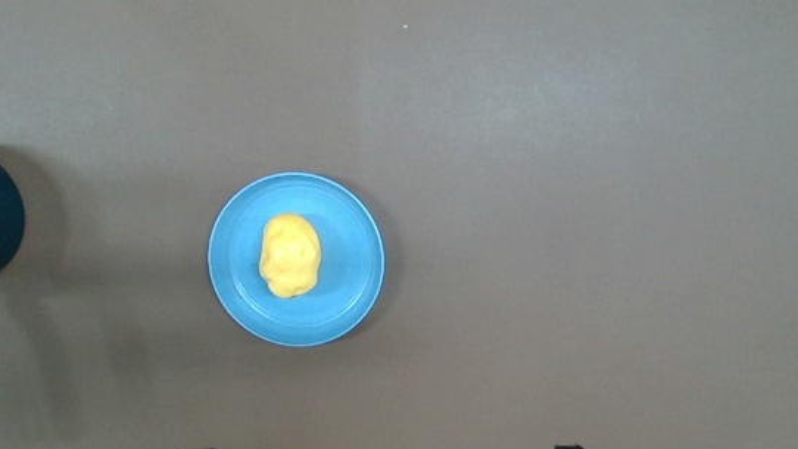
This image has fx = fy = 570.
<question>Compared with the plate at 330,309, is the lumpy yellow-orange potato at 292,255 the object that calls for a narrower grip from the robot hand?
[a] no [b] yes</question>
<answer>b</answer>
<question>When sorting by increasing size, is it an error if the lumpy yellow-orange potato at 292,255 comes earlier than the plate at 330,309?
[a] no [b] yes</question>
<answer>a</answer>
